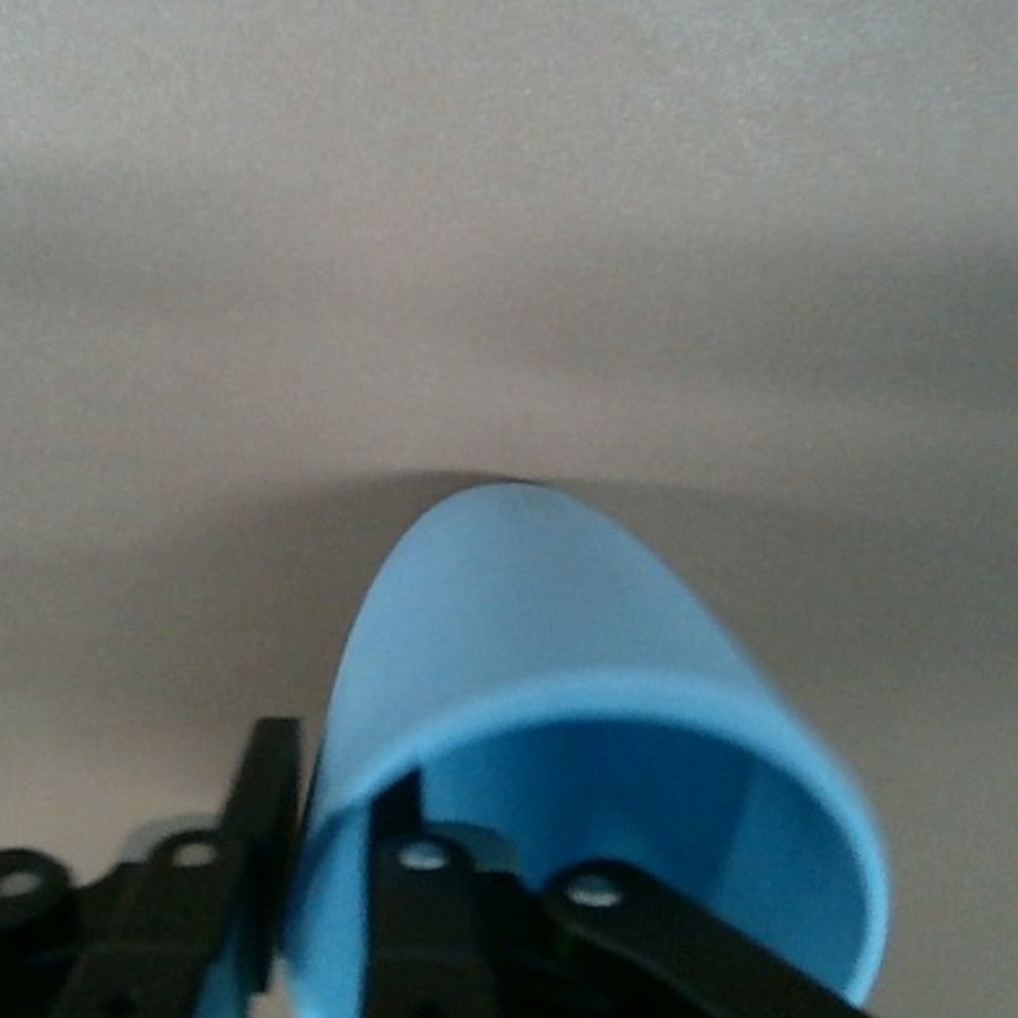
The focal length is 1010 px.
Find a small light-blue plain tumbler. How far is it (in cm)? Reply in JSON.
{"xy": [658, 785], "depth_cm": 19.8}
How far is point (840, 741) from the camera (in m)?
0.239
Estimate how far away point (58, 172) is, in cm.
20.2
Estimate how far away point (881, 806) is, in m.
0.245
